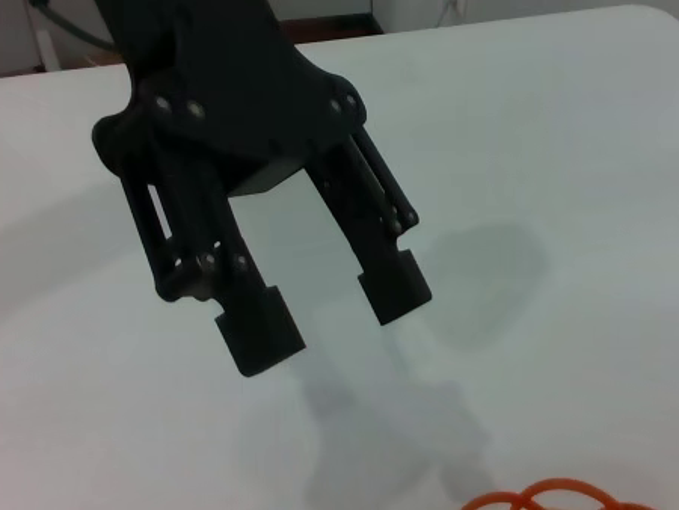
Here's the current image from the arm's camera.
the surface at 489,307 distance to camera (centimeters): 46
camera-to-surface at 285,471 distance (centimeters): 39
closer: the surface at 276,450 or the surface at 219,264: surface at 219,264
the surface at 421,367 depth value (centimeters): 43
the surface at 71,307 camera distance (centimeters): 46
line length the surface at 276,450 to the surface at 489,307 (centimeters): 14
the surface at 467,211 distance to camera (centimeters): 52
